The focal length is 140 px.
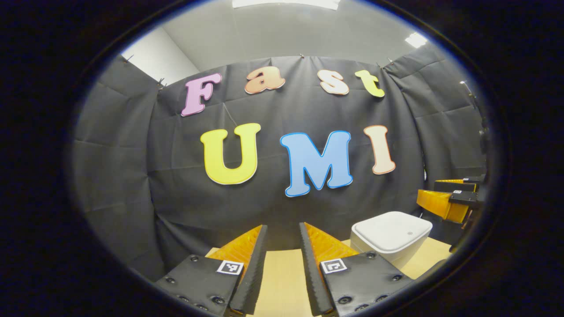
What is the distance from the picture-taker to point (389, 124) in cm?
44.0

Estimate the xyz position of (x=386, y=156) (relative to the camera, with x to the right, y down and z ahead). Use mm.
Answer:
(398, -17, 431)

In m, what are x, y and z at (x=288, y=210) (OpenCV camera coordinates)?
(0.024, 0.203, 0.470)

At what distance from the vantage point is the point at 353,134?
1.501ft

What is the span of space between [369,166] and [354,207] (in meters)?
0.18

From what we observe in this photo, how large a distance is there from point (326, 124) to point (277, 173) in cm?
26.2

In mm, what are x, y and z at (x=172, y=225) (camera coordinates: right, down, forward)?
(-554, 374, 478)

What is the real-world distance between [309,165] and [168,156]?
2.044 ft

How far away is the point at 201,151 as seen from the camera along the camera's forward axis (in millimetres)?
487

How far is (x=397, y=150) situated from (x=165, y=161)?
1.01 meters

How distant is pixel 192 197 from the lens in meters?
0.47

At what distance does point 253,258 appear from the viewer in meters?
0.07

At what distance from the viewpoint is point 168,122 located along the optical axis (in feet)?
1.66

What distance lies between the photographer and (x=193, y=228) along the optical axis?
47.0 cm

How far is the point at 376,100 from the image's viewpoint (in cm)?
45.8

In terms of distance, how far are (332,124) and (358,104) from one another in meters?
0.17

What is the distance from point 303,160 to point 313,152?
0.05 meters

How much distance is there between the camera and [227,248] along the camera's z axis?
83 millimetres
